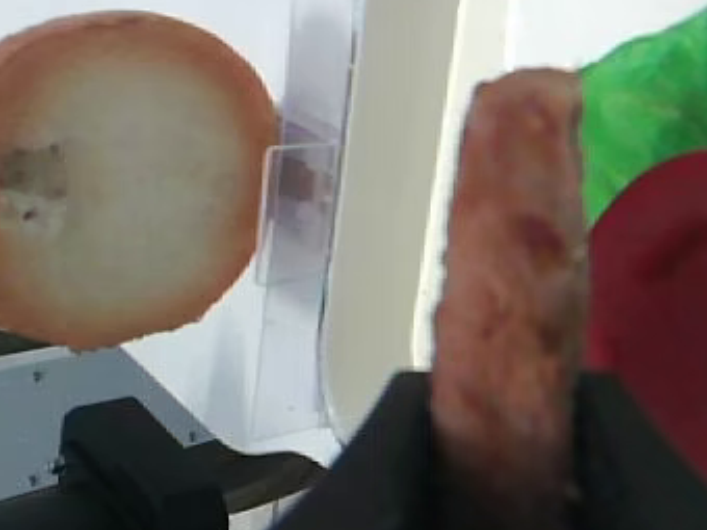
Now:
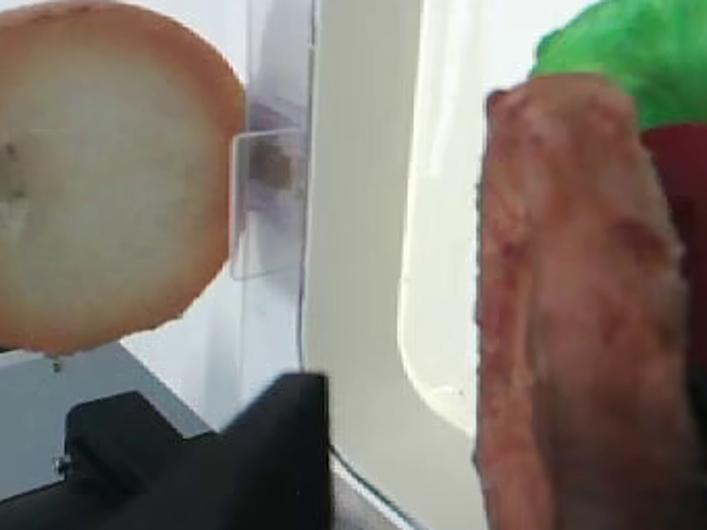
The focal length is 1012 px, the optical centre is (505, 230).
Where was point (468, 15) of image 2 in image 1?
[500, 45]
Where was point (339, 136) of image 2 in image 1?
[370, 152]
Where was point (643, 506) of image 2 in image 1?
moved
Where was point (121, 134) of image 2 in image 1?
[158, 141]
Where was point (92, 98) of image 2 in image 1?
[134, 106]
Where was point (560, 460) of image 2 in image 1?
moved
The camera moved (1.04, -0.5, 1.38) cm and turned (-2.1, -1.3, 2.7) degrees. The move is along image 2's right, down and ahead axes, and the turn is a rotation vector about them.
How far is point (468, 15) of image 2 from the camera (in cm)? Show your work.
In image 1: (500, 45)
Lens distortion: small
With the camera's turn undone = (500, 45) rotated by (2.1, 1.3, -2.7) degrees = (513, 6)
Shift in x = 513 - 468 = 45 px
Pixels from centre = 513 - 505 = 8 px
Depth = (focal length * move right - pixels from centre * move ahead) / shift = (1012 * 1.04 - 8 * 1.38) / 45 = (1052.48 - 11.04) / 45 = 1041.44 / 45 = 23.1 cm
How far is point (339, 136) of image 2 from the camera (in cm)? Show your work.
In image 1: (370, 152)
Lens distortion: small
With the camera's turn undone = (370, 152) rotated by (2.1, 1.3, -2.7) degrees = (388, 121)
Shift in x = 388 - 339 = 49 px
Pixels from centre = 388 - 505 = -117 px
Depth = (focal length * move right - pixels from centre * move ahead) / shift = (1012 * 1.04 - (-117) * 1.38) / 49 = (1052.48 - (-161.46)) / 49 = 1213.94 / 49 = 24.8 cm
